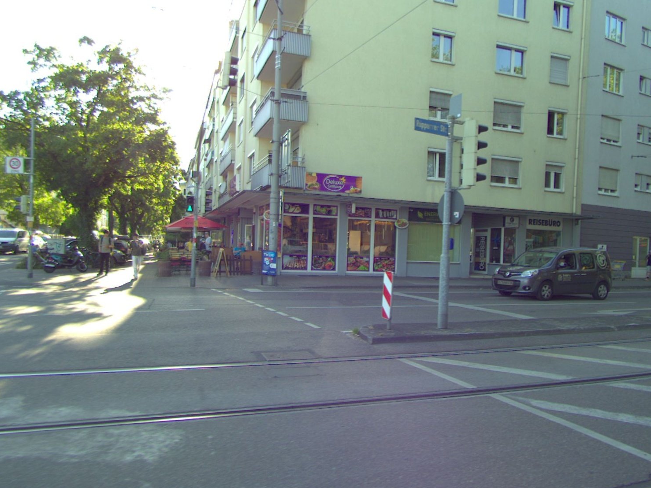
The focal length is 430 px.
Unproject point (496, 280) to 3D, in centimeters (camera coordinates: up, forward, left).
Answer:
(-118, 1519, -574)

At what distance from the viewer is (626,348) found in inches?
282

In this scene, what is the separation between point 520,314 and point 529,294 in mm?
5595

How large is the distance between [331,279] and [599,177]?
1829 cm

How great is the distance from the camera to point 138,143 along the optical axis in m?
16.9

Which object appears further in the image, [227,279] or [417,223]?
[417,223]

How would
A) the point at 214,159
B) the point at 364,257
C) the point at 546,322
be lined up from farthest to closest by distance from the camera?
the point at 214,159 → the point at 364,257 → the point at 546,322

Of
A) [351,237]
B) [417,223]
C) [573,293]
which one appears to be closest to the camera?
[573,293]

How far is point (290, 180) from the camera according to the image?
18376 mm

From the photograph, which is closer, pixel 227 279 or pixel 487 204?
pixel 227 279

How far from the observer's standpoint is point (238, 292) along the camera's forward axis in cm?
1245

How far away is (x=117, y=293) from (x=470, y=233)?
19.6 metres

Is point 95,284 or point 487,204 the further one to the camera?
point 487,204

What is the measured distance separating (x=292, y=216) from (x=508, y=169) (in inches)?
447

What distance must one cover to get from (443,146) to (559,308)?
6613 mm

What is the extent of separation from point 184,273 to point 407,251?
10.8 m

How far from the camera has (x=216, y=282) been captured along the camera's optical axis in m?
15.3

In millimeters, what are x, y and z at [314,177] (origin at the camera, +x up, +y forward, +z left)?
(2595, 17604, 452)

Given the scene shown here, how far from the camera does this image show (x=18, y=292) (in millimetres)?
10393

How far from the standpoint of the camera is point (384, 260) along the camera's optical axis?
20.6 meters

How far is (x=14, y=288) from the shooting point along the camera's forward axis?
11090mm

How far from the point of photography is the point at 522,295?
1510 centimetres

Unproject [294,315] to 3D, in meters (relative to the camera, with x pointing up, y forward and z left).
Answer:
(-1.38, 8.72, 0.63)
